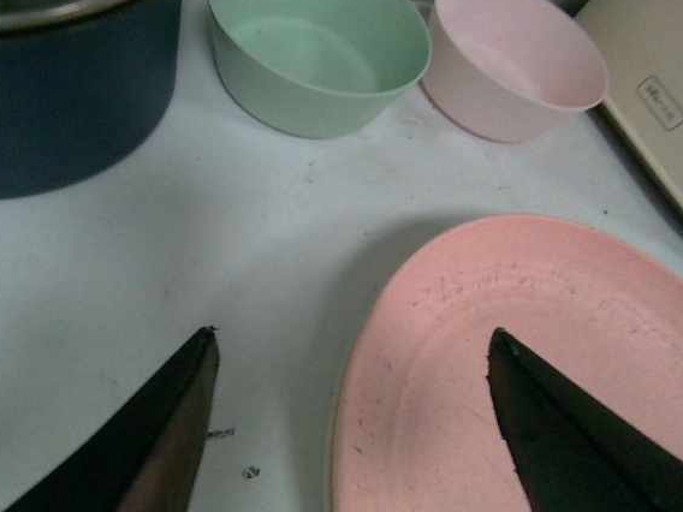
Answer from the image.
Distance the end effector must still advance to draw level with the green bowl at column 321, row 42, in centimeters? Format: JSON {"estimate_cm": 23.6}
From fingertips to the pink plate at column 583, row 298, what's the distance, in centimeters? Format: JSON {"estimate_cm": 18.9}
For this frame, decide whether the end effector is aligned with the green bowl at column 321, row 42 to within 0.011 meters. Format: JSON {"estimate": false}
